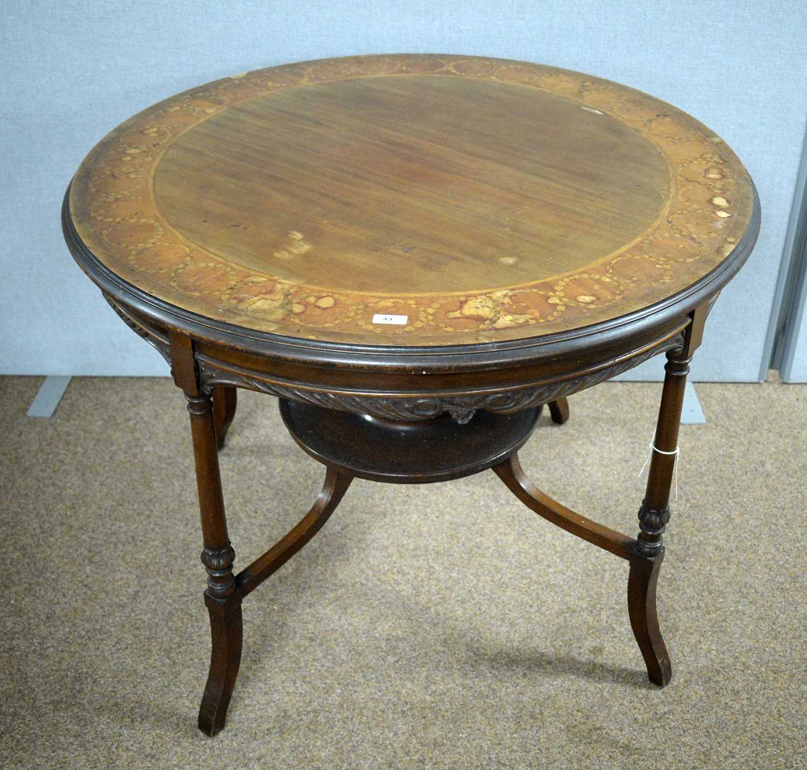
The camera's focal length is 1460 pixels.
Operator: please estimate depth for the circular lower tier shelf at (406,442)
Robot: 2.10 m
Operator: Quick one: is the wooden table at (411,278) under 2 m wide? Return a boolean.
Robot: True
